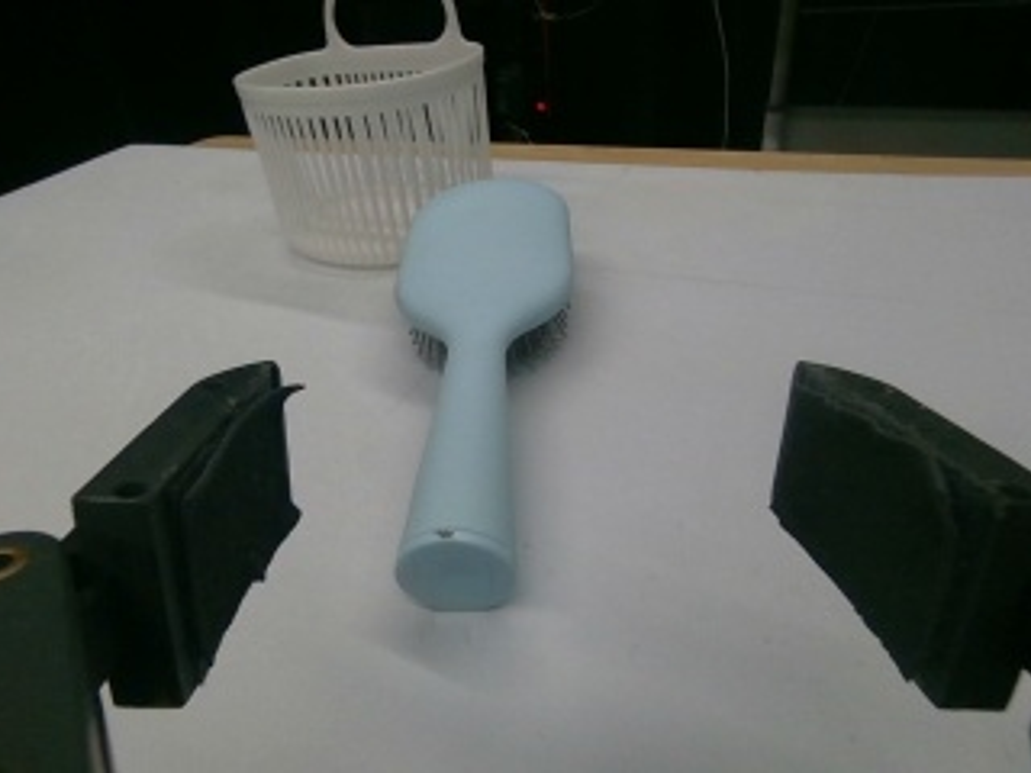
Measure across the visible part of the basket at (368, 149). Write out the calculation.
Real size ≈ 11.9 cm
Opposite edges: (257, 142), (488, 123)
Size in pixels = √((488 − 257)² + (142 − 123)²) = 232 px
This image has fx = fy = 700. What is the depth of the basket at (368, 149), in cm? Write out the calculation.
Depth = focal length × real size / size in pixels = 700 × 11.9 / 232 = 35.9 cm
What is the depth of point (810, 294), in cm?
29.8
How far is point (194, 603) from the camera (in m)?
0.071
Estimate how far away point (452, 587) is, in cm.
17.8
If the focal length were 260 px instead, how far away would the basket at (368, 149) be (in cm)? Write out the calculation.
Depth = focal length × real size / size in pixels = 260 × 11.9 / 232 = 13.3 cm
